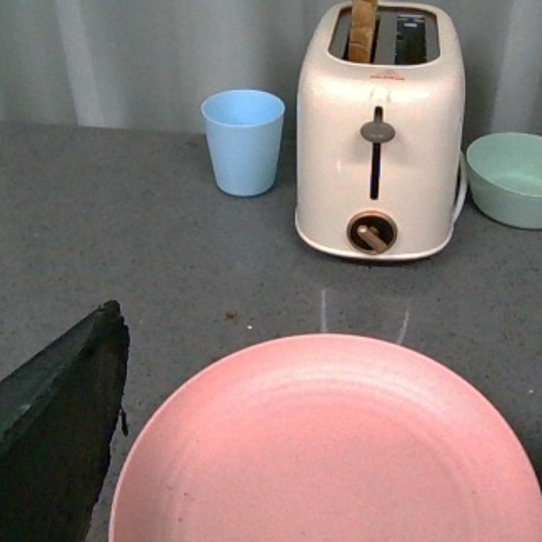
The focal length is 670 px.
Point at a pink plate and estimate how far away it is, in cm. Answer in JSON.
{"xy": [316, 456], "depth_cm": 40.1}
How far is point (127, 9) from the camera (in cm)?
70.2
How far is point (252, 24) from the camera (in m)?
0.680
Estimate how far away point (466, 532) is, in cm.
35.5
